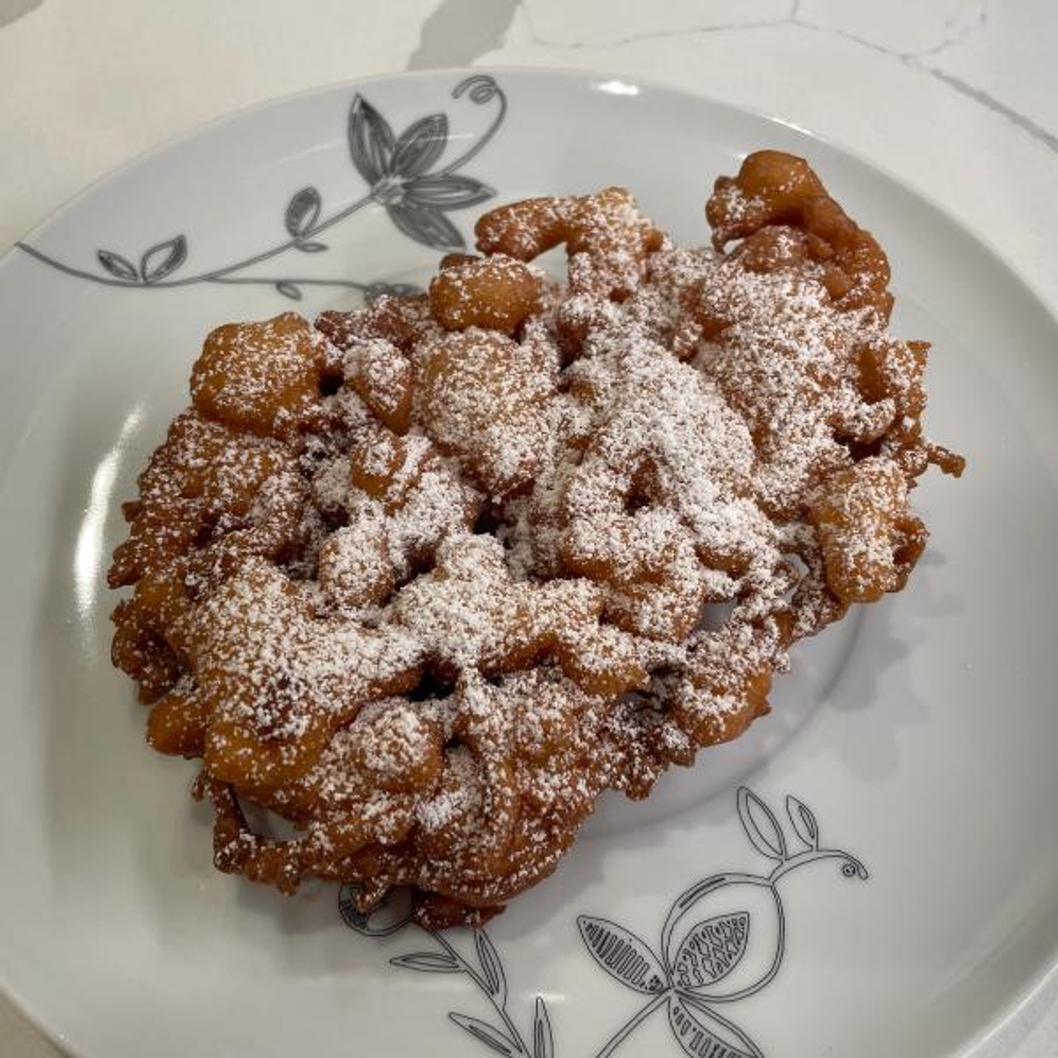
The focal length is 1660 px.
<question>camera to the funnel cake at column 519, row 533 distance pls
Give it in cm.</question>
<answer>34.6</answer>
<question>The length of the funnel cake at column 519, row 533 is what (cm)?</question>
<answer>17.5</answer>
